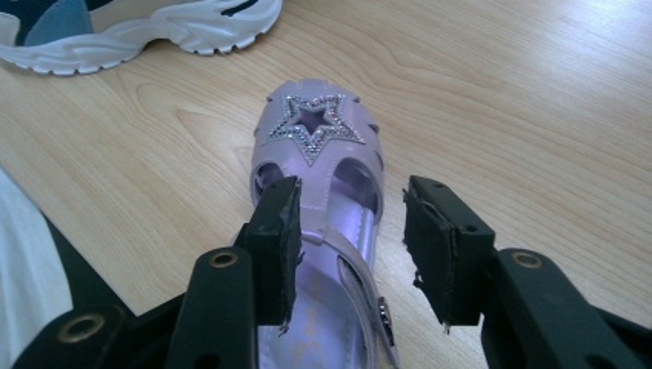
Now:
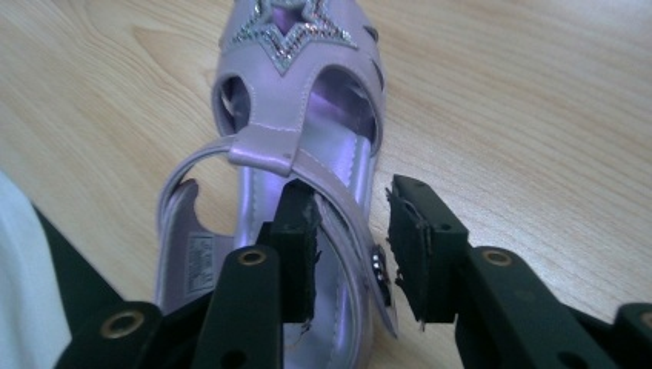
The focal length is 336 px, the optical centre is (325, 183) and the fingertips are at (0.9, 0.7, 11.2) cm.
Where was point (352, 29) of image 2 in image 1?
[361, 128]
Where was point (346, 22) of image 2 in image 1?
[356, 122]
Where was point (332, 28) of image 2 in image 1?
[346, 128]
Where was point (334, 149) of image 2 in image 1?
[344, 218]
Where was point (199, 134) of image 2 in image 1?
[230, 201]
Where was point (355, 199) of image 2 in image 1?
[362, 258]
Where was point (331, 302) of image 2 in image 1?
[342, 344]
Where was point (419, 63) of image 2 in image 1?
[410, 148]
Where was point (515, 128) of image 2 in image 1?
[488, 203]
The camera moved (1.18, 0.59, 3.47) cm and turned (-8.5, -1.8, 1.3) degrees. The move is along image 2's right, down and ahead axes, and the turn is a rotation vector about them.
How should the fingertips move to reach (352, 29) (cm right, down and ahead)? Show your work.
Match in image 1: (361, 128)
Lens distortion: small
Corrected for the turn = (361, 128) rotated by (8.5, 1.8, -1.3) degrees = (371, 74)
Shift in y = 74 - 29 = 45 px
Pixels from centre = 74 - 183 = -109 px
Depth = (focal length * move down - pixels from centre * move ahead) / shift = (336 * 0.59 - (-109) * 3.47) / 45 = (198.24 - (-378.23)) / 45 = 576.47 / 45 = 12.8 cm
Right of the camera = (x - centre x) * depth / focal length = (352 - 325) * 12.8 / 336 = 1.0 cm
Down from the camera = (y - centre y) * depth / focal length = (29 - 183) * 12.8 / 336 = -5.9 cm
From the fingertips = (right, down, depth) - fingertips = (1.0, -5.9, 12.8) - (0.9, 0.7, 11.2) = (0.1, -6.6, 1.6) cm
If I closed now, would that point be between the fingertips? no
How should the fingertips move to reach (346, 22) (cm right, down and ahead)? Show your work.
Match in image 1: (356, 122)
Lens distortion: small
Corrected for the turn = (356, 122) rotated by (8.5, 1.8, -1.3) degrees = (366, 68)
Shift in y = 68 - 22 = 46 px
Pixels from centre = 68 - 183 = -115 px
Depth = (focal length * move down - pixels from centre * move ahead) / shift = (336 * 0.59 - (-115) * 3.47) / 46 = (198.24 - (-399.05)) / 46 = 597.29 / 46 = 13.0 cm
Right of the camera = (x - centre x) * depth / focal length = (346 - 325) * 13.0 / 336 = 0.8 cm
Down from the camera = (y - centre y) * depth / focal length = (22 - 183) * 13.0 / 336 = -6.2 cm
From the fingertips = (right, down, depth) - fingertips = (0.8, -6.2, 13.0) - (0.9, 0.7, 11.2) = (-0.1, -6.9, 1.8) cm
If I closed now, would that point be between the fingertips? no
